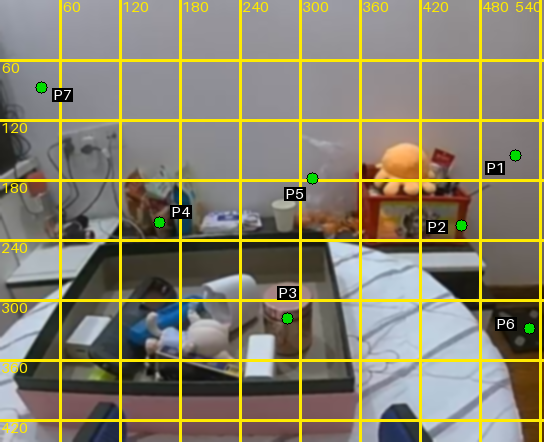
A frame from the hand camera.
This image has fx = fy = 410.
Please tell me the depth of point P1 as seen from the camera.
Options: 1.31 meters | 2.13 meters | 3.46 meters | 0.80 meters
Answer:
1.31 meters
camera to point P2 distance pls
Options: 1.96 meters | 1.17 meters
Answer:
1.17 meters
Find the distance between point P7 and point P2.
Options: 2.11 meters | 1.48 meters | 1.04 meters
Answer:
1.48 meters
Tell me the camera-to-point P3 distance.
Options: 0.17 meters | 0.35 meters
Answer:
0.35 meters
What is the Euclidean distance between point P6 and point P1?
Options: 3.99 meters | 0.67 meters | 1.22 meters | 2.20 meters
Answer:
0.67 meters
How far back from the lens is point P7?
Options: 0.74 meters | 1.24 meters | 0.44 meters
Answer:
1.24 meters
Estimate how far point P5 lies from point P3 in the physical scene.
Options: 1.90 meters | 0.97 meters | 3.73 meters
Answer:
0.97 meters
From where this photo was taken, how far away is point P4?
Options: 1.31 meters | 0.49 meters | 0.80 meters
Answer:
1.31 meters
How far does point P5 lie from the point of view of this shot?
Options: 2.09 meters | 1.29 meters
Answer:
1.29 meters
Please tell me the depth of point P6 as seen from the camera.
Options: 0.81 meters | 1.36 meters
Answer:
1.36 meters
